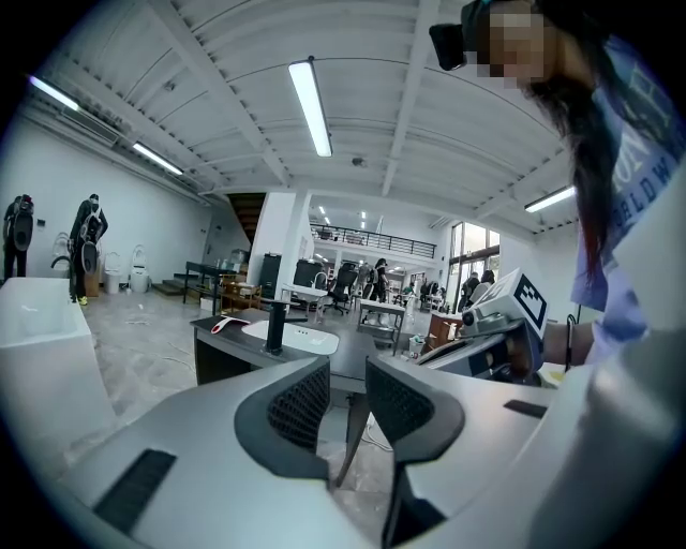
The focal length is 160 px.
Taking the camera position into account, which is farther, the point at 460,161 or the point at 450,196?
the point at 450,196

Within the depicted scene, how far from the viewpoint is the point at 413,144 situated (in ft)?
5.325

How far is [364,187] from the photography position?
2.744 metres

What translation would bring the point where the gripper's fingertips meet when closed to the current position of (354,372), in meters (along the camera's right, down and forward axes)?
(0.022, 0.262, 0.373)

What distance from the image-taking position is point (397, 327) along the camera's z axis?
2631 millimetres

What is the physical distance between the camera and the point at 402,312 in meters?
2.394

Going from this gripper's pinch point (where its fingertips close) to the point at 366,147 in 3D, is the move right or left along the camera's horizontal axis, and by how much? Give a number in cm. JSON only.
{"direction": "right", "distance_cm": 28.1}

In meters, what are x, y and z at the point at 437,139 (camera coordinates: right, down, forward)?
(1.103, -1.622, 1.426)

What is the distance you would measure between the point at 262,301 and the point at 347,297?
69.20 inches

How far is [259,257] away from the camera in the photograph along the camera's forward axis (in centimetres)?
318.6

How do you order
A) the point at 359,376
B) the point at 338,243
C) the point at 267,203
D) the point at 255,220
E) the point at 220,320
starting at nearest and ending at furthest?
the point at 359,376 → the point at 220,320 → the point at 267,203 → the point at 255,220 → the point at 338,243

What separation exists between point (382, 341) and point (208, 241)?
5.669 meters

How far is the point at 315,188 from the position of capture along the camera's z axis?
111.35 inches

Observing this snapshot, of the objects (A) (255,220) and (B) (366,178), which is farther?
(A) (255,220)

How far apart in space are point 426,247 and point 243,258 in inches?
229.58

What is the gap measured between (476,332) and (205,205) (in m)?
6.073

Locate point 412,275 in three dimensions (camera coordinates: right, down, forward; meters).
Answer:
(2.406, -0.040, 5.554)

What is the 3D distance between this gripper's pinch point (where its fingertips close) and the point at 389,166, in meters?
2.494

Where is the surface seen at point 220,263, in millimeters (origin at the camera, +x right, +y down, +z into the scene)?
(-2619, -272, 2911)

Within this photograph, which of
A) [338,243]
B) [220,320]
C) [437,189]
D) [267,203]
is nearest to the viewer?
[220,320]

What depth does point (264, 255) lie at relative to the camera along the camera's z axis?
10.659 feet

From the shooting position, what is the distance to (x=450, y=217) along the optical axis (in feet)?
8.834

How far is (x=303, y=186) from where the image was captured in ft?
9.356

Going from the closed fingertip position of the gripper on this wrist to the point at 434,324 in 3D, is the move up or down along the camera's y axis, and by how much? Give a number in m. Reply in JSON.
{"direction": "down", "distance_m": 0.781}

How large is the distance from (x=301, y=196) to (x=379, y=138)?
1747mm

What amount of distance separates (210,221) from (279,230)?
286.3 cm

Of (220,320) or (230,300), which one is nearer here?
(220,320)
